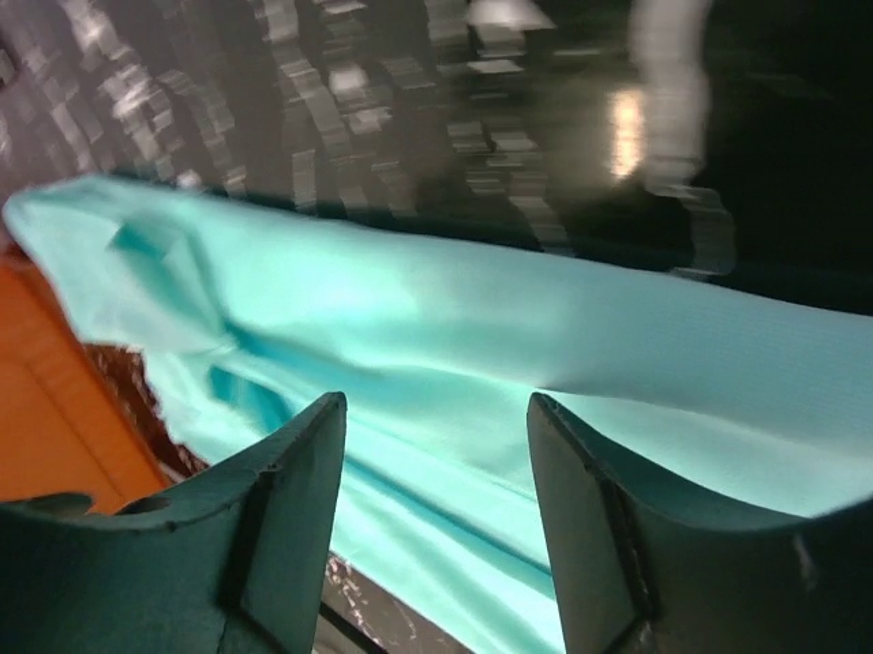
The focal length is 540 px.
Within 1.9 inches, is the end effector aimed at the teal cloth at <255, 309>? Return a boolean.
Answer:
False
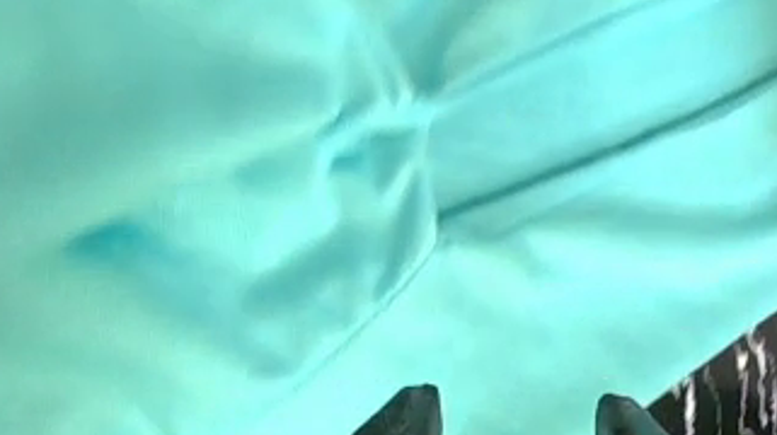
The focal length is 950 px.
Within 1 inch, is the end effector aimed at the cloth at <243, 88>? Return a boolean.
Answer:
False
